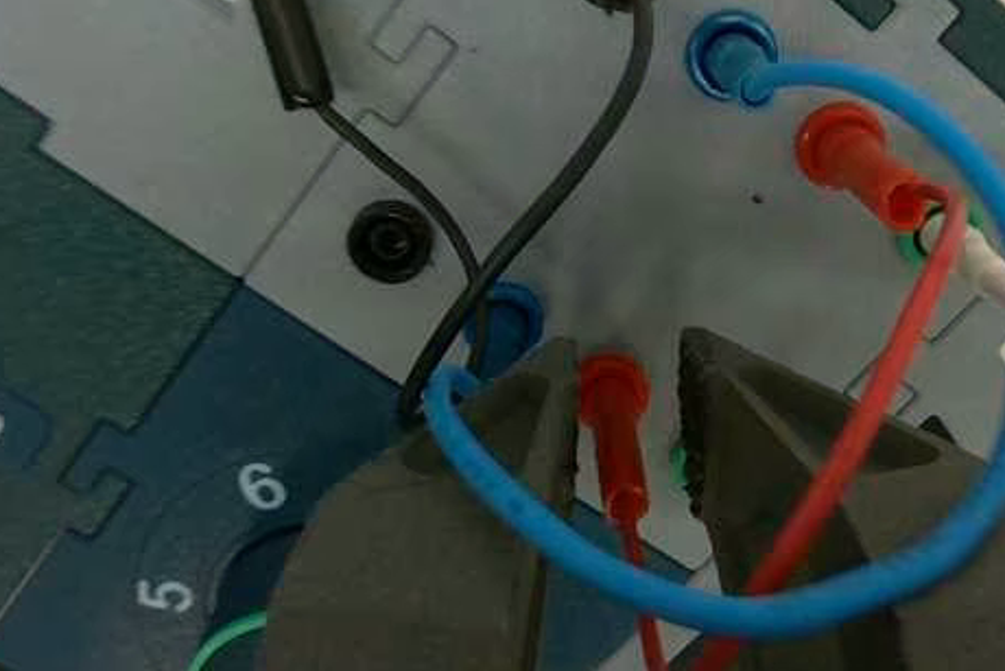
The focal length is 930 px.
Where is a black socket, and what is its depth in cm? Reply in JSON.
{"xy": [392, 230], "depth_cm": 15.0}
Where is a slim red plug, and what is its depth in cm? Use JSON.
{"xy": [617, 390], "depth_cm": 15.6}
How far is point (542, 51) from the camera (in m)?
0.142
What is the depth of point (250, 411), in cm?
16.2
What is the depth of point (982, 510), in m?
0.078
